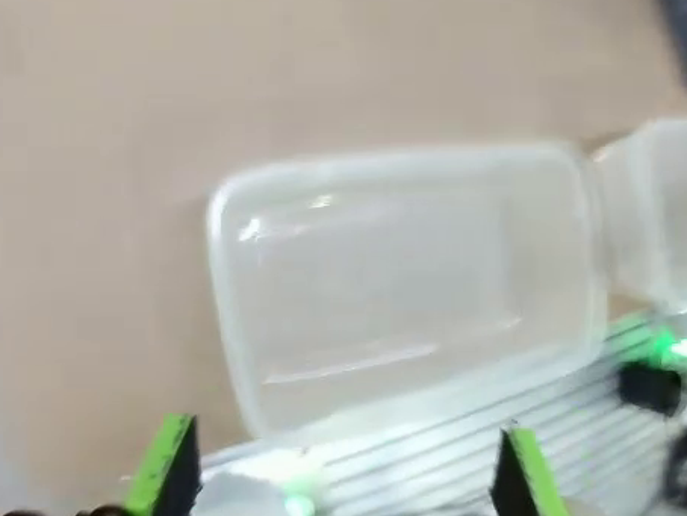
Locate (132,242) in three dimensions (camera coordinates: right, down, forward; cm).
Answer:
(-17.8, -1.5, 44.1)

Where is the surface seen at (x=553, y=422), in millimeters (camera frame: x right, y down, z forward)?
(314, 240, 750)

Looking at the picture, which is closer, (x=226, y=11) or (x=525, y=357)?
(x=226, y=11)

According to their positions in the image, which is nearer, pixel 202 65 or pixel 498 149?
pixel 202 65

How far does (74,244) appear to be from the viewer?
42.6 centimetres

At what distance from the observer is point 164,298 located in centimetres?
44.9

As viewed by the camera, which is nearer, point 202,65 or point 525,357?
point 202,65

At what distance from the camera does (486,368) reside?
54.4 centimetres

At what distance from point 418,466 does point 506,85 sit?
0.478 m

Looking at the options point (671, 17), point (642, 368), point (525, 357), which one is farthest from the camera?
point (642, 368)

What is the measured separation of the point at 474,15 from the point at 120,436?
1.792 ft

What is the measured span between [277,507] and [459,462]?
264 millimetres

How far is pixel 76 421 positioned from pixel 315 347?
0.226 metres

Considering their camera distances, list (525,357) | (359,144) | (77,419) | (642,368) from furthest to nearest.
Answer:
(642,368)
(525,357)
(359,144)
(77,419)

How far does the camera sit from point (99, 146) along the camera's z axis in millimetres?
431

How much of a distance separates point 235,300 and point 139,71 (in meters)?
0.220

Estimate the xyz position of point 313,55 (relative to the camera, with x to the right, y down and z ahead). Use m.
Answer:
(-0.026, -0.189, 0.489)

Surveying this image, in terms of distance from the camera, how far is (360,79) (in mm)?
503

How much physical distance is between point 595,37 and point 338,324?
1.554 ft

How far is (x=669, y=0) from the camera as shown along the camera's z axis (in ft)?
2.033

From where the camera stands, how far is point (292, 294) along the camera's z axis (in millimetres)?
483

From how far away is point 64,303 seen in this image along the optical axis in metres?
0.423

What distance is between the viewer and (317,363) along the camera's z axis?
490 mm
